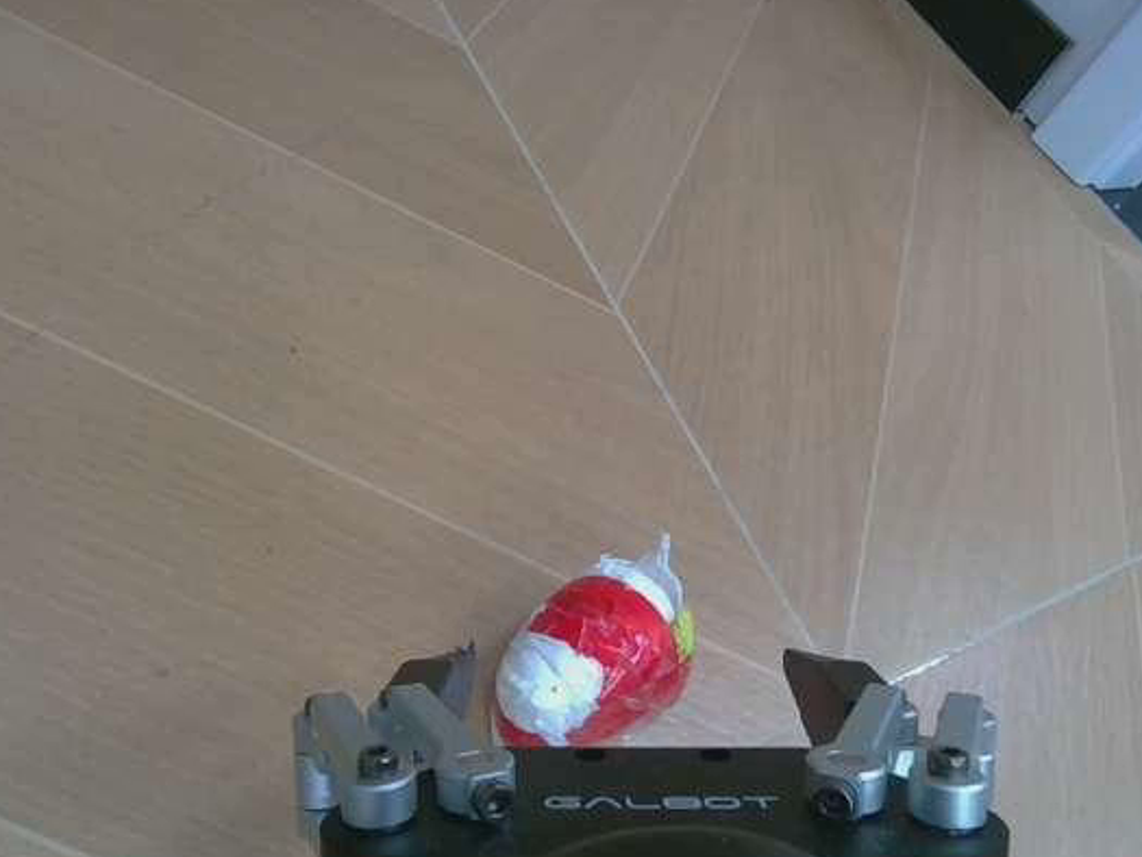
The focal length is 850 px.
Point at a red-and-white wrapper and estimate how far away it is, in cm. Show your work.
Position in the image: (594, 655)
Endpoints: (495, 686), (693, 620)
Size in pixels = √((693 − 495)² + (686 − 620)²) = 209 px
Real size ≈ 6.6 cm
Distance from the camera = focal length × real size / size in pixels = 850 × 6.6 / 209 = 26.8 cm
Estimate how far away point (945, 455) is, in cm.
42.9
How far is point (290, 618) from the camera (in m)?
0.28
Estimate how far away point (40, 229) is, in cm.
32.6
